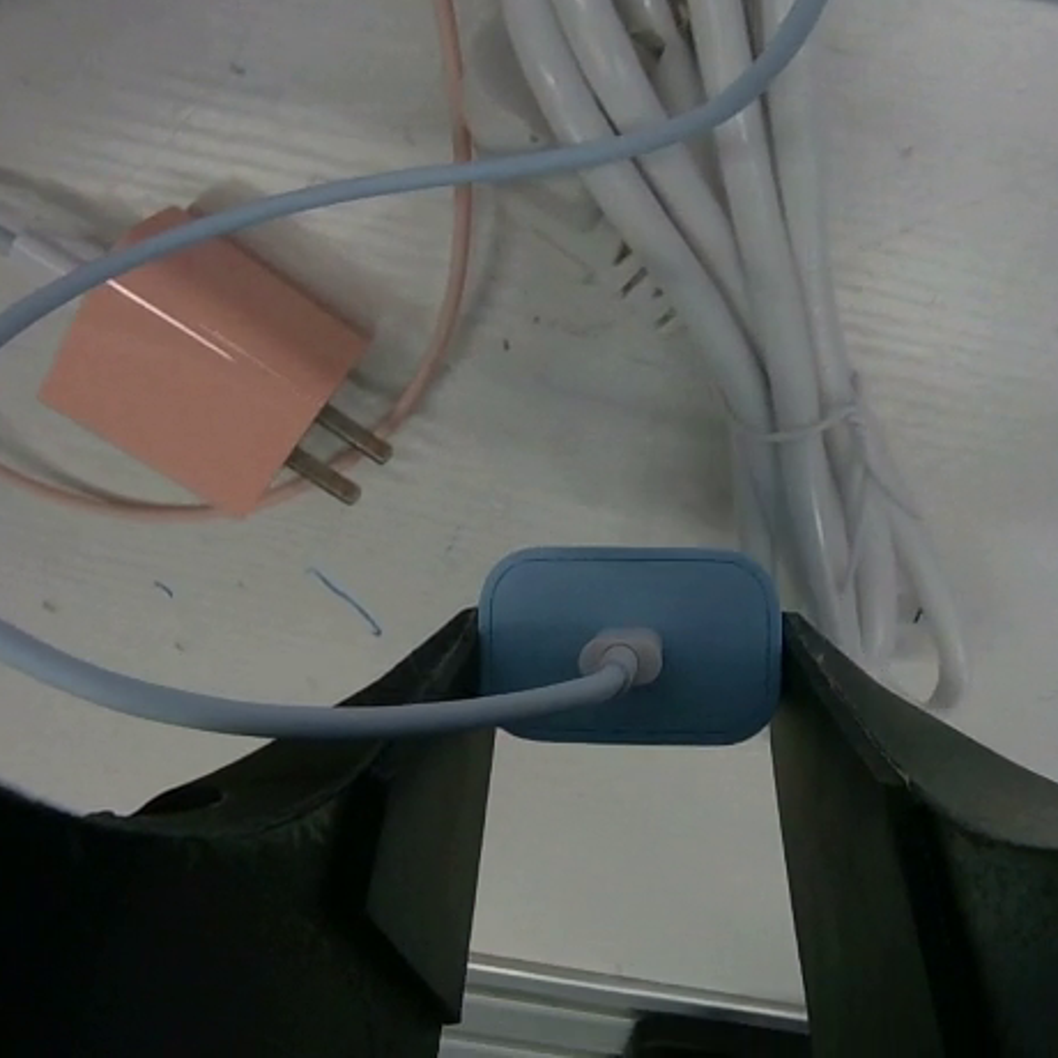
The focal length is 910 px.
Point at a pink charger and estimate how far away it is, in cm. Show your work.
Location: (196, 394)
Opposite edges: (171, 480), (295, 281)
Size in pixels = √((295 − 171)² + (480 − 281)²) = 234 px
True size ≈ 4.4 cm
Distance = focal length × true size / size in pixels = 910 × 4.4 / 234 = 17.1 cm
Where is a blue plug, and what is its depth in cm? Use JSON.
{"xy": [626, 619], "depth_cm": 12.9}
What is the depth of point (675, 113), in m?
0.137
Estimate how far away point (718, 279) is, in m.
0.146
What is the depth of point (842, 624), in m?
0.168
